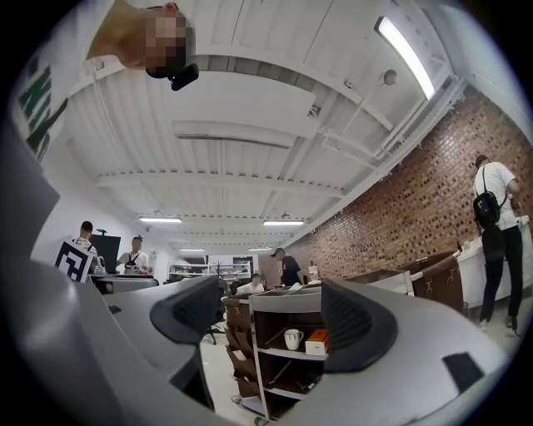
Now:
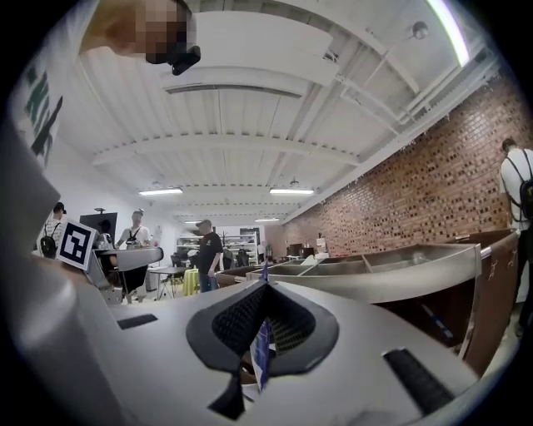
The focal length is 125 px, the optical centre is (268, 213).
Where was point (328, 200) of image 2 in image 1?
[318, 229]
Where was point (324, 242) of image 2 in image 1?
[316, 270]
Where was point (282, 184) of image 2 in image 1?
[275, 216]
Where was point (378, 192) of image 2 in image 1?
[361, 221]
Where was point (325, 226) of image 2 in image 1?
[316, 254]
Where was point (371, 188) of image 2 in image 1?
[355, 217]
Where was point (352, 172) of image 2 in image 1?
[337, 204]
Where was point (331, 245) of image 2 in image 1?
[322, 272]
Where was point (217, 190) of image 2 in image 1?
[214, 220]
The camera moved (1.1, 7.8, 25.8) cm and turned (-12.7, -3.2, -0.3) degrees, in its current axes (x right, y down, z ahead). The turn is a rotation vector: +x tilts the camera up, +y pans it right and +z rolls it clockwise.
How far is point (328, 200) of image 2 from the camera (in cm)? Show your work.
In image 1: (318, 229)
Lens distortion: small
Corrected for the turn = (318, 229) rotated by (12.7, 3.2, 0.3) degrees = (326, 202)
Shift in x = 326 - 328 = -2 px, too small to triangulate
Estimated depth: about 358.5 cm
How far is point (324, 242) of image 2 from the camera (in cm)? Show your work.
In image 1: (316, 270)
Lens distortion: small
Corrected for the turn = (316, 270) rotated by (12.7, 3.2, 0.3) degrees = (320, 240)
Shift in x = 320 - 324 = -4 px, too small to triangulate
Estimated depth: about 362.1 cm
